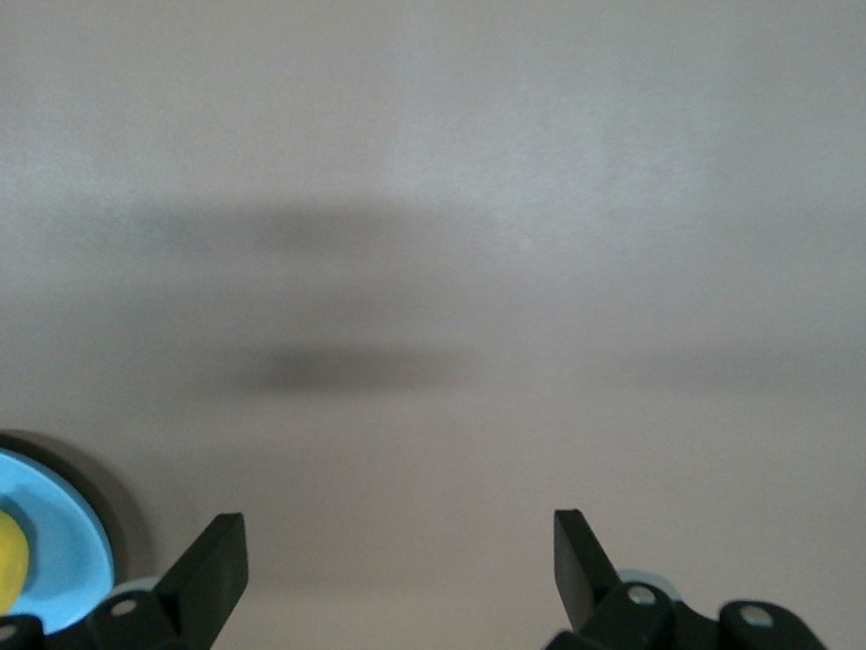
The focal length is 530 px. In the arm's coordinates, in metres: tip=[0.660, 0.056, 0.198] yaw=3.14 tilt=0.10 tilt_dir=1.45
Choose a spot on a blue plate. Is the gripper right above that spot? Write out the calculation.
Blue plate: pixel (71, 576)
Where the gripper would land: (420, 350)
Gap right in the picture: about -0.270 m
Gap up in the picture: about -0.171 m
Picture right, in the arm's axes = (cos(yaw), sin(yaw)) = (cos(3.14), sin(3.14)) = (-1.000, 0.002)
Picture up, in the arm's axes = (-sin(yaw), cos(yaw)) = (-0.002, -1.000)
Move = gap right * picture right + gap up * picture up = -0.270 * (-1.000, 0.002) + (-0.171) * (-0.002, -1.000) = (0.270, 0.170) m
Goal = tip + move = (0.660, 0.056) + (0.270, 0.170) = (0.930, 0.226) m
Length of the move = sqrt(0.270^2 + 0.170^2) = 0.319 m
Lined up (within 0.02 m)? 0.319 >= 0.02, so no
